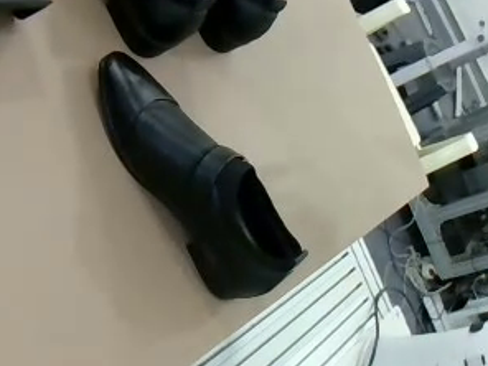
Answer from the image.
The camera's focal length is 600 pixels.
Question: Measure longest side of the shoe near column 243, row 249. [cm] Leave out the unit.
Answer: 27.1

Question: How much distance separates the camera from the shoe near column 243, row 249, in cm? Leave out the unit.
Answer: 53.5

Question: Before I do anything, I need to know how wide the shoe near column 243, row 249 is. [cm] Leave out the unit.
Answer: 8.0

